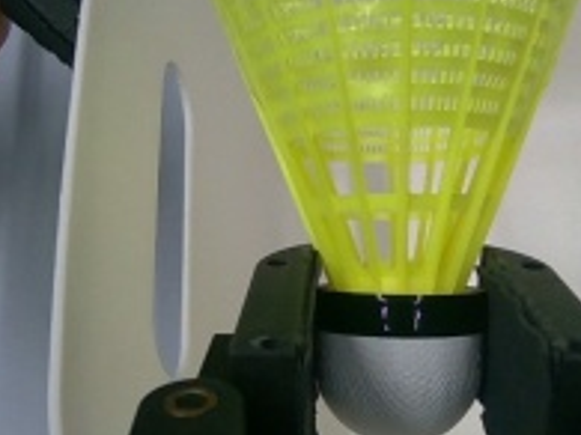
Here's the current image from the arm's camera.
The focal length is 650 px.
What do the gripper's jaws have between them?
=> A yellow shuttlecock
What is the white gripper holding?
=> The gripper is black, not white; it holds a shuttlecock.
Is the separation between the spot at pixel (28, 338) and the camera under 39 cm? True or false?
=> true
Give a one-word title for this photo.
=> Shuttlecock
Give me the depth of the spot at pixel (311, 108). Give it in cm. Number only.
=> 8.3
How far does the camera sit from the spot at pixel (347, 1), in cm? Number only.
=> 7.7
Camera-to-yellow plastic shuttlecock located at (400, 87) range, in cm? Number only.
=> 7.9
